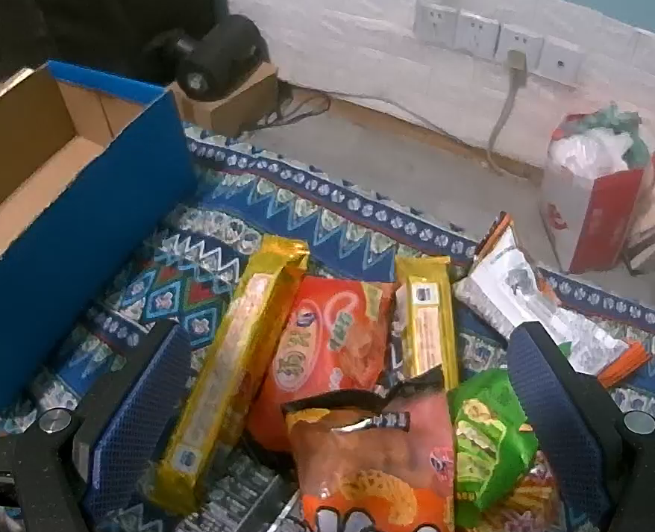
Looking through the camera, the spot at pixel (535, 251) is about 33.0 in away.
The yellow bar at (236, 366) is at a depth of 11.9 in.
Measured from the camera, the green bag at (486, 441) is 9.2 in away.
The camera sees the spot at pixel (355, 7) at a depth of 33.4 in.
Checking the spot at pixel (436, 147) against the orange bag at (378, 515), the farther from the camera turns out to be the spot at pixel (436, 147).
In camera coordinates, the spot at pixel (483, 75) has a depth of 32.4 in.
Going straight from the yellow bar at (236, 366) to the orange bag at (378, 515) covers 5.6 in.
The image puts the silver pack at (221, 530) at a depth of 8.6 in.
